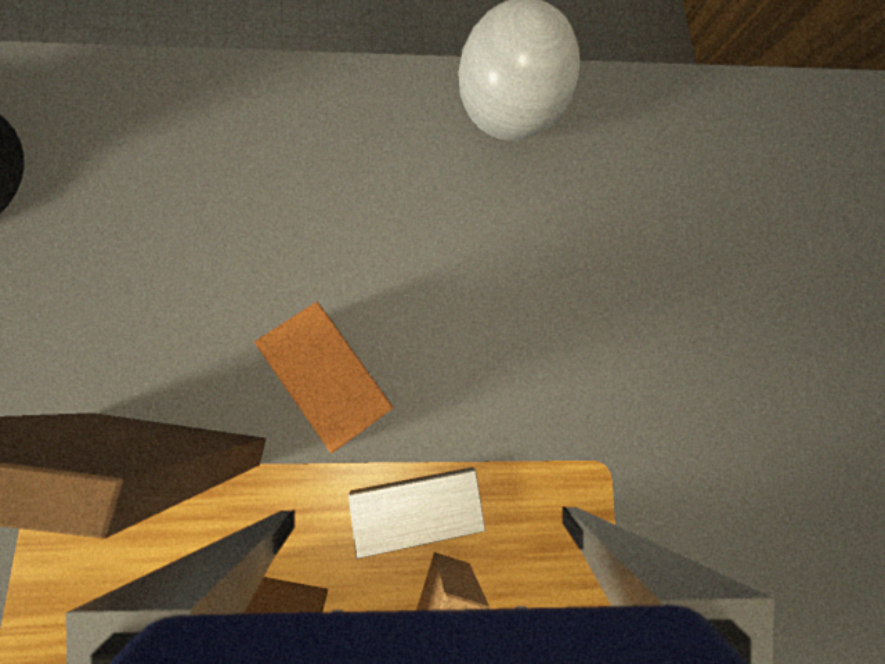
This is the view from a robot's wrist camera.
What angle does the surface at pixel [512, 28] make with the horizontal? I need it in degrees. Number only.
23

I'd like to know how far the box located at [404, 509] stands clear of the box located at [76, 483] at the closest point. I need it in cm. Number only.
4.8

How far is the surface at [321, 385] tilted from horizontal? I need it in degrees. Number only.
0

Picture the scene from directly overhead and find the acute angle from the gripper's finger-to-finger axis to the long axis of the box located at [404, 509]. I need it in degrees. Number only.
9

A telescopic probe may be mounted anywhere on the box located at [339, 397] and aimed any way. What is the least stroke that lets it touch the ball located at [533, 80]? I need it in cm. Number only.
13.7

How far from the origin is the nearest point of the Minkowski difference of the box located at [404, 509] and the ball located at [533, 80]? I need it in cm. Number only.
18.7

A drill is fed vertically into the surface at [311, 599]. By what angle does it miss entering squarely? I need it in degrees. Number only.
90

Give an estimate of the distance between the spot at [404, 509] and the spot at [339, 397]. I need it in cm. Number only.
6.6

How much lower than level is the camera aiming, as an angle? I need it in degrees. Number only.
78

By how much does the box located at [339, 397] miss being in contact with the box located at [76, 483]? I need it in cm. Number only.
2.7

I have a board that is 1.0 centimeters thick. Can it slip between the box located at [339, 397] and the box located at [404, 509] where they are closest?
Yes.

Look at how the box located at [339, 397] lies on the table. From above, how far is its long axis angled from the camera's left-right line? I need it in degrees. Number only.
53

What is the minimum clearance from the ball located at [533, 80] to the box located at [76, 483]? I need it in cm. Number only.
20.7

